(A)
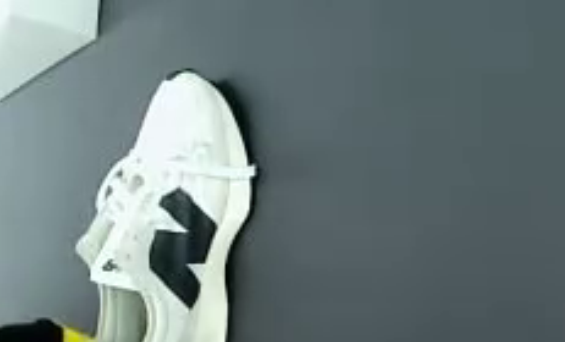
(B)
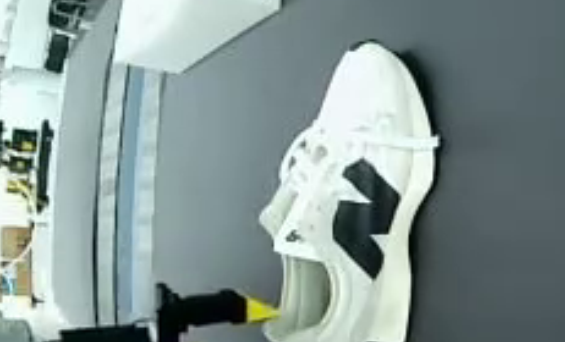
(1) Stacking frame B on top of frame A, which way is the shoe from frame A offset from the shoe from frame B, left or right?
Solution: left
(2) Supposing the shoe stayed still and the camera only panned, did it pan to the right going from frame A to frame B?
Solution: no
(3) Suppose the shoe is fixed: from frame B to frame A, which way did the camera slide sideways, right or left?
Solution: right
